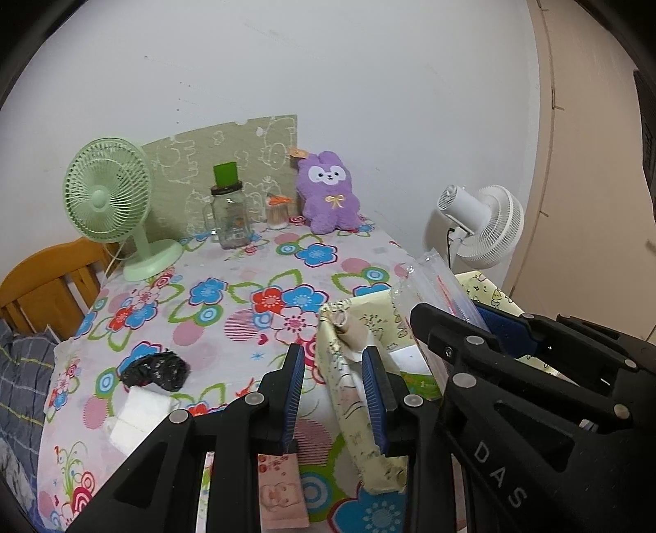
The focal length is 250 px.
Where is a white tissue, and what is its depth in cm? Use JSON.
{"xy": [140, 411], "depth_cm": 19.1}
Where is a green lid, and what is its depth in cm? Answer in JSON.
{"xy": [225, 175], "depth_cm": 44.5}
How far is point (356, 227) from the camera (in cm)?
58.2
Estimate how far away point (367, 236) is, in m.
0.553
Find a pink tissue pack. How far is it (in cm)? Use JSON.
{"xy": [282, 489], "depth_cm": 15.9}
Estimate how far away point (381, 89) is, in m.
0.526
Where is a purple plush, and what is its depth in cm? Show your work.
Location: (330, 192)
Endpoints: (301, 198), (352, 187)
Span in the image = sqrt((352 - 301)^2 + (198 - 187)^2) = 52 px
True span ≈ 12.3 cm
Depth = focal length * true span / span in the image = 250 * 12.3 / 52 = 59.1 cm
